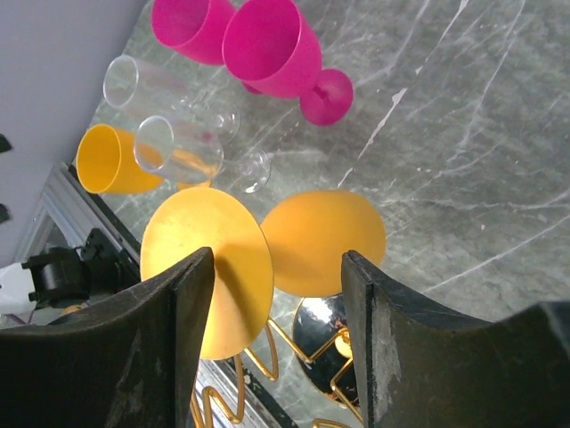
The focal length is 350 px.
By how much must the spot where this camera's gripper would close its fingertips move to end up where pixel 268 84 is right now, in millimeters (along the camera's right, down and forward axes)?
(-18, -134, 172)

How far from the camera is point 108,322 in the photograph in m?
0.070

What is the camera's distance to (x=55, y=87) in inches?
25.31

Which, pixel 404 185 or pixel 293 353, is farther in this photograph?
pixel 293 353

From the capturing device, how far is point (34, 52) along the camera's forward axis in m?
0.585

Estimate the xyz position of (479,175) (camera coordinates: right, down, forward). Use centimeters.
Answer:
(20.4, -3.9, 37.7)

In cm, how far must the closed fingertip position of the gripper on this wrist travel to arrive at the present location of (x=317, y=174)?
32.3

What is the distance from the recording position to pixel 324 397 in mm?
448

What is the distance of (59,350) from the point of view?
1.95 inches

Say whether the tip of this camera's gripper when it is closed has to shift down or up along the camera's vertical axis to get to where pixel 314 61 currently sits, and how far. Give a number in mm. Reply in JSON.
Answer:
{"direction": "up", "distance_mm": 160}

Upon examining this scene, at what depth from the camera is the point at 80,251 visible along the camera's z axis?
0.673 meters

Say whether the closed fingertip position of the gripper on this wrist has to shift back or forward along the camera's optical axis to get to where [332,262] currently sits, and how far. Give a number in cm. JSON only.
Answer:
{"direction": "forward", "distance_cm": 7.9}

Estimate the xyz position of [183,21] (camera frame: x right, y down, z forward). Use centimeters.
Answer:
(-12.6, -22.1, 40.5)

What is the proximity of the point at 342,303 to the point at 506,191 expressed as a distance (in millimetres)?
219

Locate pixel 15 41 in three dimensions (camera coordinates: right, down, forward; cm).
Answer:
(-44.5, -27.4, 55.9)

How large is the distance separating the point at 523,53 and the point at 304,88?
23.4cm

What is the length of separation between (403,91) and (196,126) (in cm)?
24.7

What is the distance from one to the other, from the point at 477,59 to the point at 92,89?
0.684 metres

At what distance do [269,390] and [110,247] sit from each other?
15.09 inches

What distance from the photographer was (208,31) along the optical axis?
1.171 feet

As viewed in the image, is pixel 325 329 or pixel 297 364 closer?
pixel 325 329

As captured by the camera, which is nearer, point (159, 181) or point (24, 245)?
point (159, 181)

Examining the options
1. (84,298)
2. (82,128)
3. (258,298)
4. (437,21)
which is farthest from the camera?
(82,128)

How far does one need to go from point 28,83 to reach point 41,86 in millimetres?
21

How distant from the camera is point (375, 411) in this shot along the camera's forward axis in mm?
91

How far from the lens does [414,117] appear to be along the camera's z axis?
0.410 meters

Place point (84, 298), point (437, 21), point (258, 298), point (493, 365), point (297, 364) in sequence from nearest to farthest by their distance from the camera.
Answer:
point (493, 365) → point (258, 298) → point (437, 21) → point (297, 364) → point (84, 298)
